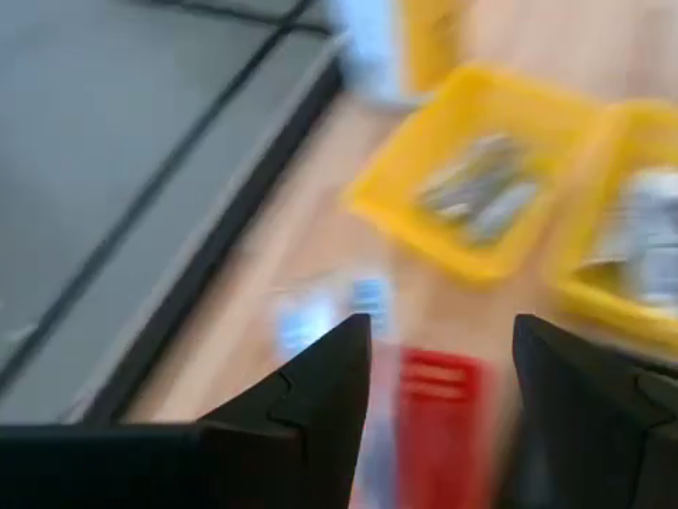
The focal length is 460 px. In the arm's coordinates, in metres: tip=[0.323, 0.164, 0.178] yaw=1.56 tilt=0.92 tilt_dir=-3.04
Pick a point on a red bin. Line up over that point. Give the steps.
Red bin: pixel (439, 403)
Going straight down, the gripper lands at: (469, 453)
Offset right in the picture ≈ -0.013 m
Offset up in the picture ≈ 0.025 m
Picture right, in the arm's axes = (cos(yaw), sin(yaw)) = (cos(1.56), sin(1.56)) = (0.011, 1.000)
Picture up, in the arm's axes = (-sin(yaw), cos(yaw)) = (-1.000, 0.011)
Move = offset right × picture right + offset up × picture up = -0.013 × (0.011, 1.000) + 0.025 × (-1.000, 0.011) = (-0.025, -0.013) m
Target = tip + move = (0.323, 0.164) + (-0.025, -0.013) = (0.298, 0.151) m
Distance to move = √((-0.025)² + (-0.013)²) = 0.028 m
Lined up to begin with (within 0.02 m)? 0.028 ≥ 0.02, so no
